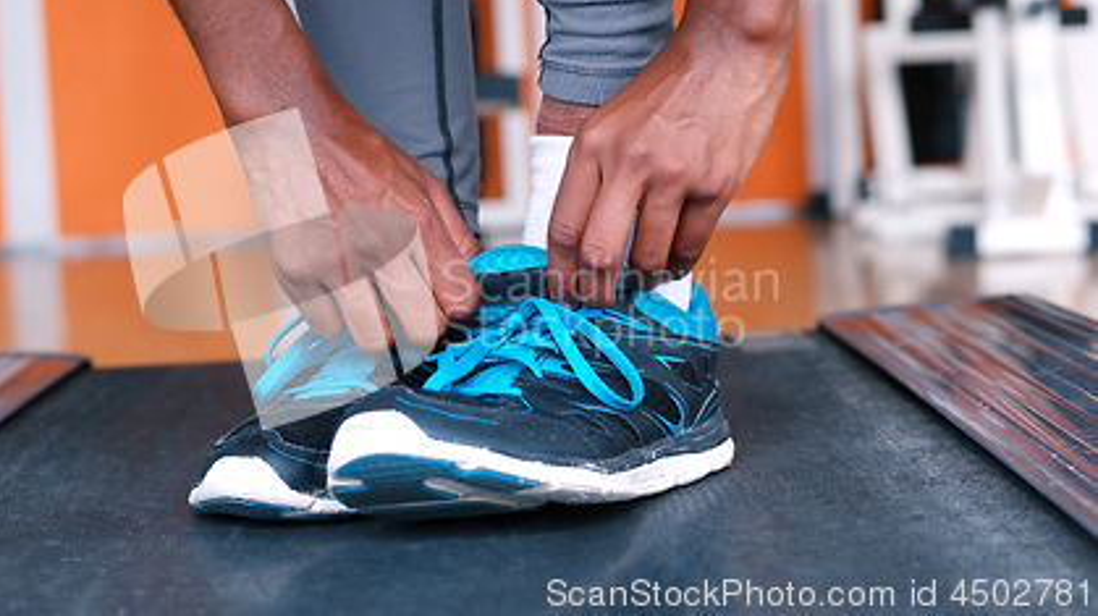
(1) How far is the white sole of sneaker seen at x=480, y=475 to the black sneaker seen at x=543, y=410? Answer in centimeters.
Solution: 7.8 centimeters
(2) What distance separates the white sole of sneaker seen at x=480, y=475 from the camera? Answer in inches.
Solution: 32.7 inches
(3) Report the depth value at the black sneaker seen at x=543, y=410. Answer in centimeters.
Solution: 89.1 centimeters
